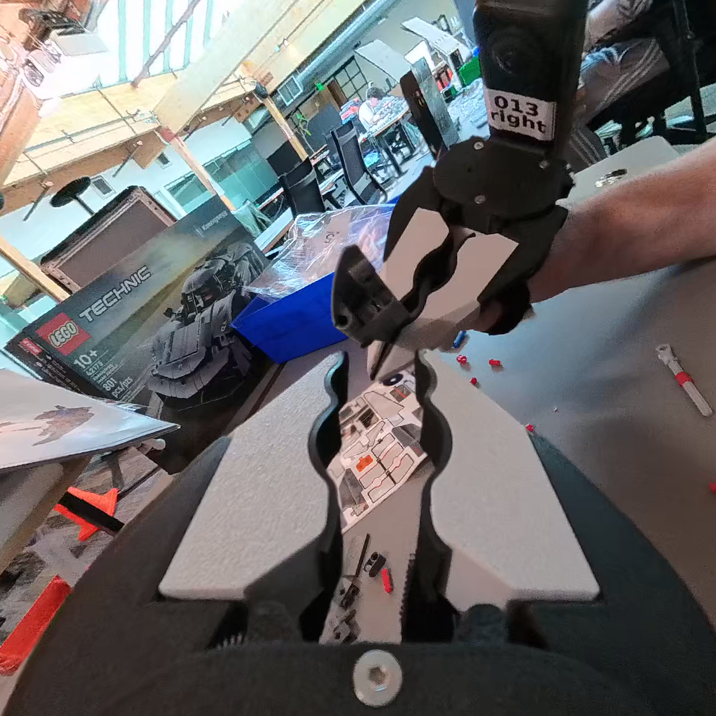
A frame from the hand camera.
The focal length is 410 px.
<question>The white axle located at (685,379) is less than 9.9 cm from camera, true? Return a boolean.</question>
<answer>false</answer>
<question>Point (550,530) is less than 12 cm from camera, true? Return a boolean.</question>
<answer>true</answer>
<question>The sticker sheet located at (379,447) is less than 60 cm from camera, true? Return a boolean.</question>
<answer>true</answer>
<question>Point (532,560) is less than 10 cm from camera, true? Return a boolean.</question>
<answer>true</answer>
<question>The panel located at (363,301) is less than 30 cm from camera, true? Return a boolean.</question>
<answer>true</answer>
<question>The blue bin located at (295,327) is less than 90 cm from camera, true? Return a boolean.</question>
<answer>true</answer>
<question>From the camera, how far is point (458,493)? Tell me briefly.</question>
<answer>Roughly 7.6 cm from the viewpoint.</answer>
